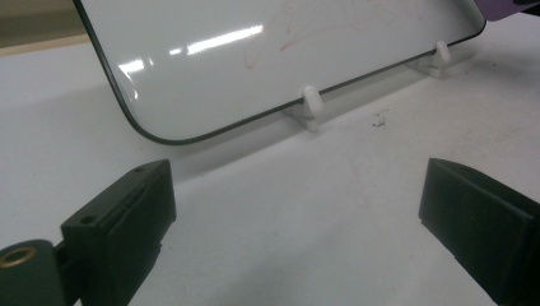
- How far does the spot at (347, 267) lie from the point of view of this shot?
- Approximately 5.7 inches.
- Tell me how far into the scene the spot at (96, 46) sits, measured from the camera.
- It's 6.0 inches away.
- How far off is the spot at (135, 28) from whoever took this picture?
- It's 6.3 inches away.
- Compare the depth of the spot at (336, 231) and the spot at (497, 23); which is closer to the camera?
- The nearer one is the spot at (336, 231).
